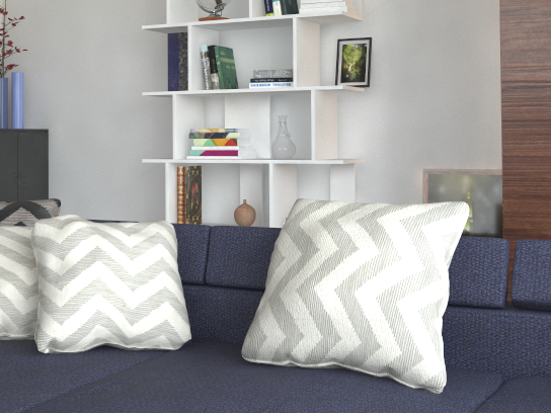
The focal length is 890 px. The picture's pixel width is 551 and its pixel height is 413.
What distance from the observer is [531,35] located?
3.03 m

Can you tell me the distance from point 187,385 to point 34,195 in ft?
11.8

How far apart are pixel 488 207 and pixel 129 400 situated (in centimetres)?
277

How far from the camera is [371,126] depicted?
178 inches

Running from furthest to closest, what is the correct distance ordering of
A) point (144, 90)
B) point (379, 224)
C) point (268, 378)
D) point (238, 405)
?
point (144, 90)
point (379, 224)
point (268, 378)
point (238, 405)

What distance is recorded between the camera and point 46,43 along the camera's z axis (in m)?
5.39

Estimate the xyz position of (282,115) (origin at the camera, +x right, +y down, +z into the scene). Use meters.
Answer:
(0.03, -0.48, 4.74)

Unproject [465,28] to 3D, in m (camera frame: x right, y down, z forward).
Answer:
(0.92, -0.86, 4.28)

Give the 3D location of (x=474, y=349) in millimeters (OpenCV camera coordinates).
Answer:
(471, 336, 2183)

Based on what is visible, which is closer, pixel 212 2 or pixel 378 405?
pixel 378 405

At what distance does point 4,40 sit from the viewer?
5348 mm

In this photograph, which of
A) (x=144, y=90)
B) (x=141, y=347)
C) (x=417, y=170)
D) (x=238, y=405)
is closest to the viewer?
(x=238, y=405)

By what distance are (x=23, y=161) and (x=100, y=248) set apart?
3.05 meters

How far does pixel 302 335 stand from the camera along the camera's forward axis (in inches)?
81.6

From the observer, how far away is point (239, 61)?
4.82 meters

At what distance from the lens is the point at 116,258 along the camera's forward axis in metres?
2.36

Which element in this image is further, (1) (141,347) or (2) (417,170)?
(2) (417,170)

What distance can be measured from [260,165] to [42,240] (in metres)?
2.47

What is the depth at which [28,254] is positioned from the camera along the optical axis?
2490 mm

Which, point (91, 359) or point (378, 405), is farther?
point (91, 359)

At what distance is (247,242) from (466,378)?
0.70 m

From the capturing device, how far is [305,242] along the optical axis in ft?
7.22

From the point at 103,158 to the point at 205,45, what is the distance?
3.44 feet
